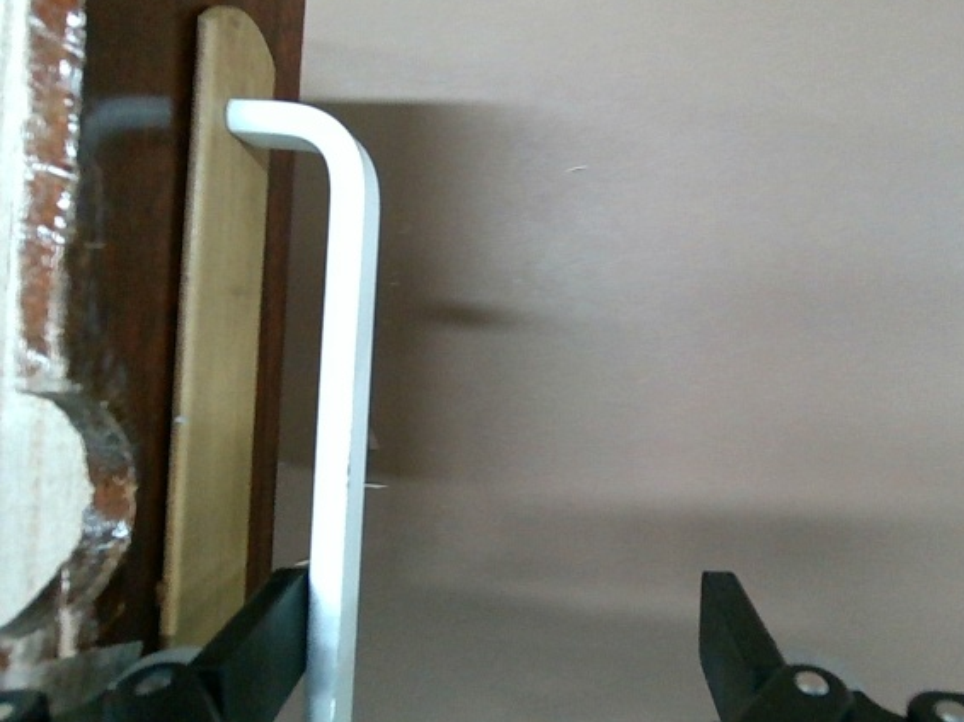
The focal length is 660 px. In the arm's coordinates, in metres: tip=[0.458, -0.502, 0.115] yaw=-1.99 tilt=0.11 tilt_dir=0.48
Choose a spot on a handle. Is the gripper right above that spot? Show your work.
Handle: at (348, 433)
Where the gripper would land: (551, 475)
Error right in the image ≈ -0.030 m
Error up in the image ≈ 0.043 m
Image right, in the arm's axes = (cos(yaw), sin(yaw)) = (cos(-1.99), sin(-1.99)) = (-0.407, -0.913)
Image up, in the arm's axes = (-sin(yaw), cos(yaw)) = (0.913, -0.407)
Move = error right * image right + error up * image up = -0.030 * (-0.407, -0.913) + 0.043 * (0.913, -0.407) = (0.051, 0.010) m
Target = tip + move = (0.458, -0.502) + (0.051, 0.010) = (0.509, -0.492) m
Distance to move = sqrt(0.051^2 + 0.010^2) = 0.052 m
Lined up (within 0.02 m)? 0.052 >= 0.02, so no
